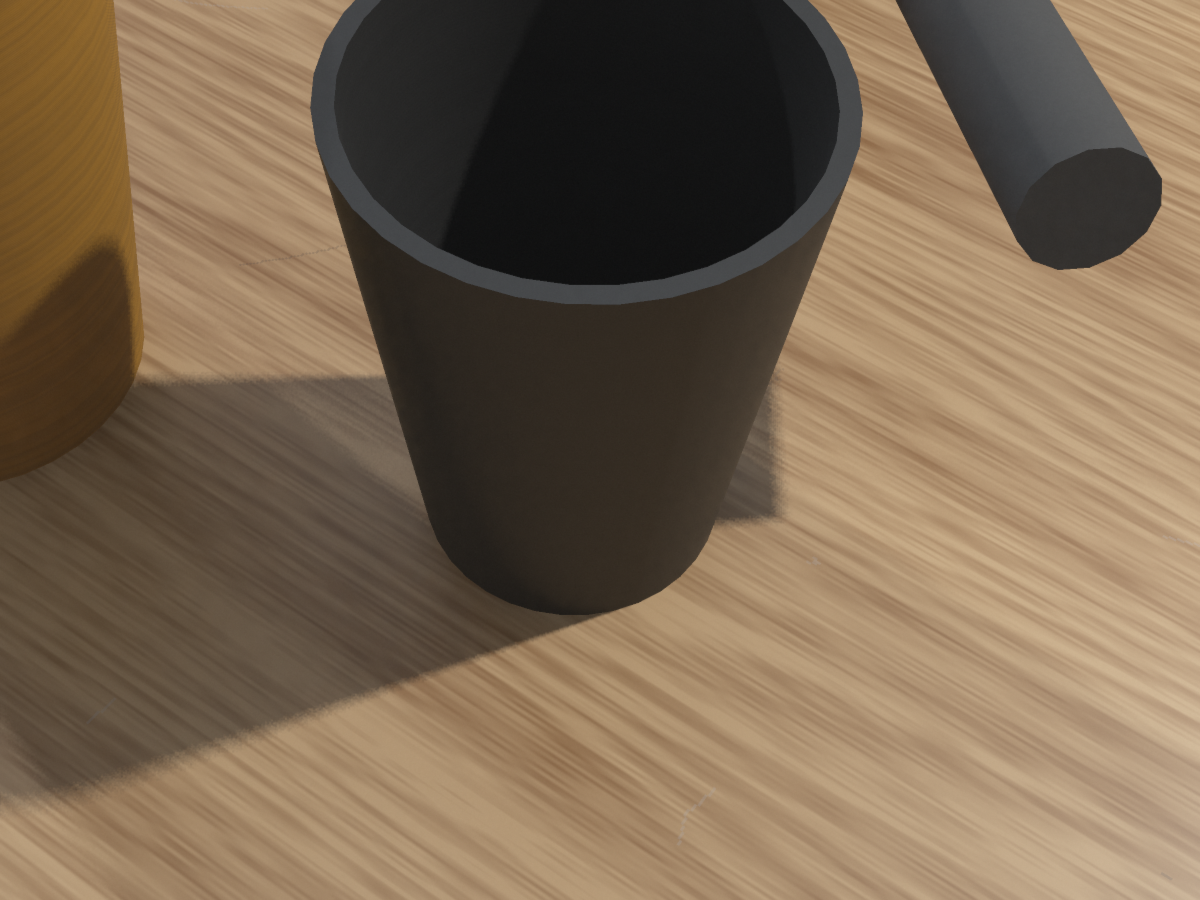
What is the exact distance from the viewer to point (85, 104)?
0.254 m

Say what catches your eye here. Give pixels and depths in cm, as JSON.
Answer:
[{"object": "cup", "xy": [581, 184], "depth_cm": 28.4}]

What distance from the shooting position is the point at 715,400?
0.242 meters

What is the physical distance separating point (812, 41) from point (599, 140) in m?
0.048

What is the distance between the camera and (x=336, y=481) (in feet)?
1.002

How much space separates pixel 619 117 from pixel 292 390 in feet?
0.269

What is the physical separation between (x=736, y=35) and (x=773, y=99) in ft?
0.035

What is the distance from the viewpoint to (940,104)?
1.195ft

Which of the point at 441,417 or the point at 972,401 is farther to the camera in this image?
the point at 972,401

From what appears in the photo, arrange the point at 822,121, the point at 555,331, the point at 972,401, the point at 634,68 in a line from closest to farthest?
1. the point at 555,331
2. the point at 822,121
3. the point at 634,68
4. the point at 972,401

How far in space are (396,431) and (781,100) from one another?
3.83 inches

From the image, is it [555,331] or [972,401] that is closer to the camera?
[555,331]

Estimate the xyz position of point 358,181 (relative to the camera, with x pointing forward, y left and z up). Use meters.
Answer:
(0.221, 0.030, 0.033)

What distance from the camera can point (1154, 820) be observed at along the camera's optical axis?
0.275 metres

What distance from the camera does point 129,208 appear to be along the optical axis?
0.291m

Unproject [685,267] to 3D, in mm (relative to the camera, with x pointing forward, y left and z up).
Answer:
(289, -14, 29)

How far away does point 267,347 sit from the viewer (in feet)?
1.056

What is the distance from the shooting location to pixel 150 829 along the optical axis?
0.879ft
